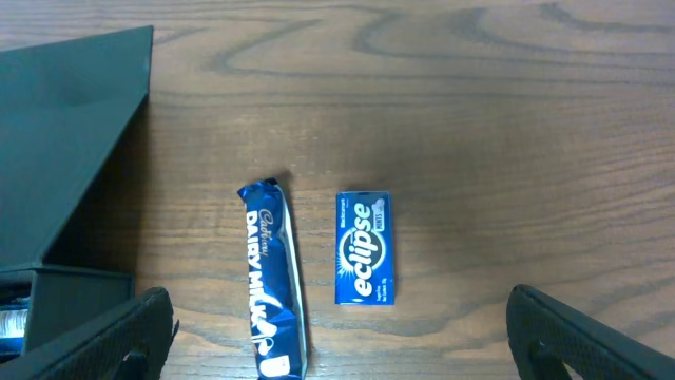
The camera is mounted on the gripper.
Question: How far forward must the end effector still travel before its fingertips come level with the lid at column 74, row 88? Tell me briefly.
Answer: 26.2cm forward.

Question: wrist camera: gripper needs up or down to point at the lid at column 74, row 88? Tell me briefly.
Answer: Camera frame says up.

Question: Determine the left-right offset of the lid at column 74, row 88 from the fingertips. Tell me briefly.
Answer: That's 25.1cm left.

